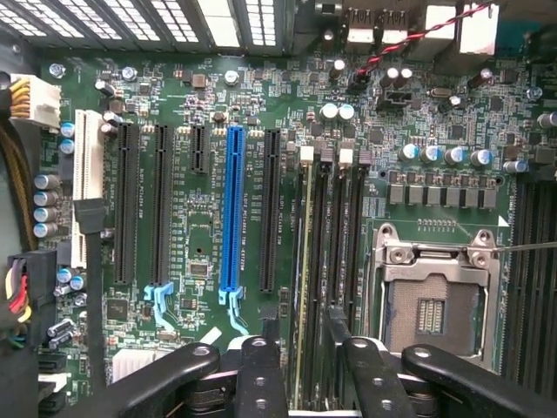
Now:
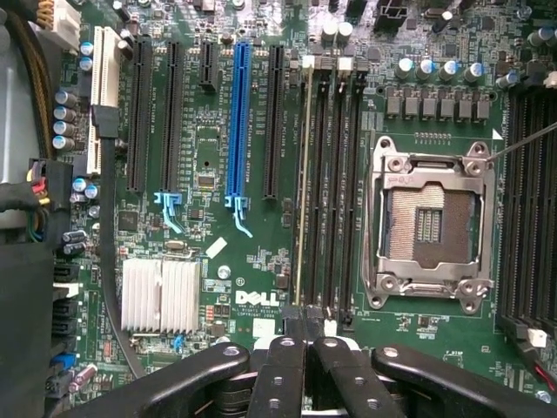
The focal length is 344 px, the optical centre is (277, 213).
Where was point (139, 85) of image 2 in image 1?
[125, 171]
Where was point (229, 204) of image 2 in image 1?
[223, 301]
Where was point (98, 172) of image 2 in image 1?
[84, 267]
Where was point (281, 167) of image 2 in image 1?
[278, 255]
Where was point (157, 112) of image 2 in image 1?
[146, 196]
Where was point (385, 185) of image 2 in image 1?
[387, 278]
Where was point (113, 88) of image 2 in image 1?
[97, 172]
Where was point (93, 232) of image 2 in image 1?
[80, 320]
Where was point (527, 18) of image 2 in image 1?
[537, 99]
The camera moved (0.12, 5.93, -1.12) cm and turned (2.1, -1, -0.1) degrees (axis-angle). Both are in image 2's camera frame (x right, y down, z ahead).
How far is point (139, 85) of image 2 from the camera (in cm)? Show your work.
In image 1: (125, 171)
Lens distortion: small
With the camera's turn undone = (125, 171) rotated by (-2.1, 1, 0.1) degrees = (133, 184)
Disparity in y = 184 - 85 = 99 px
Pixels from centre = 184 - 213 = -29 px
Depth = (focal length * move down - pixels from centre * move ahead) / disparity = (344 * 5.93 - (-29) * (-1.12)) / 99 = (2039.92 - 32.48) / 99 = 2007.44 / 99 = 20.3 cm
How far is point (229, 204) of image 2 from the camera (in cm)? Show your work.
In image 1: (223, 301)
Lens distortion: small
With the camera's turn undone = (223, 301) rotated by (-2.1, 1, 0.1) degrees = (228, 314)
Disparity in y = 314 - 204 = 110 px
Pixels from centre = 314 - 213 = 101 px
Depth = (focal length * move down - pixels from centre * move ahead) / disparity = (344 * 5.93 - 101 * (-1.12)) / 110 = (2039.92 - (-113.12)) / 110 = 2153.04 / 110 = 19.6 cm
